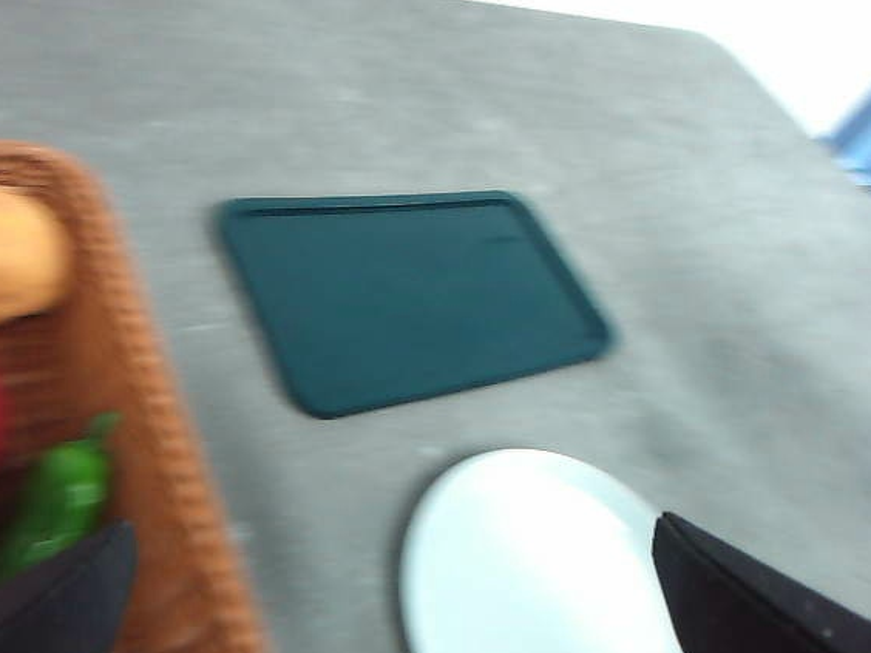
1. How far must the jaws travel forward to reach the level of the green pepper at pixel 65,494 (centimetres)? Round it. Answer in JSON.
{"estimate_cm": 14}
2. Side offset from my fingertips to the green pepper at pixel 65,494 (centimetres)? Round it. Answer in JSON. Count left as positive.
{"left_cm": 13}
